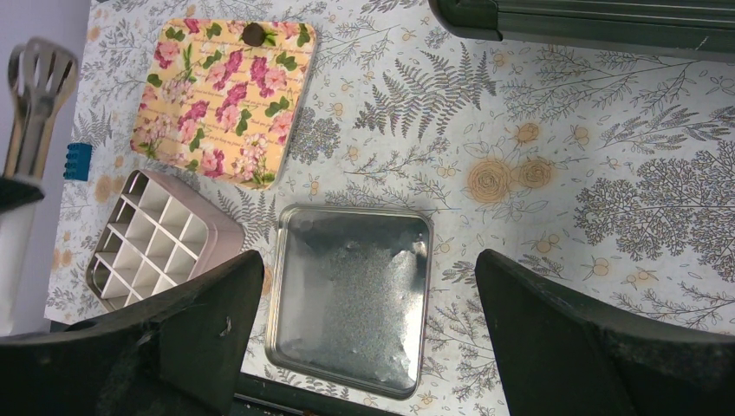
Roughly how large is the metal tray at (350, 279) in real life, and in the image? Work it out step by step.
Real size ≈ 18.9 cm
Edge pixels: (339, 383), (358, 208)
Size in the image = √((358 - 339)² + (383 - 208)²) = 176 px
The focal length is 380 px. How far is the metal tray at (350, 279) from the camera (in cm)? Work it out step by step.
Depth = focal length · real size / size in the image = 380 · 18.9 / 176 = 40.8 cm
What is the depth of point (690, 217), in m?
0.293
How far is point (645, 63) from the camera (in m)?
0.317
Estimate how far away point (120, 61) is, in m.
0.634
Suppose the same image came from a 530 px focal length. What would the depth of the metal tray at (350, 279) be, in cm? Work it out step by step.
Depth = focal length · real size / size in the image = 530 · 18.9 / 176 = 56.9 cm
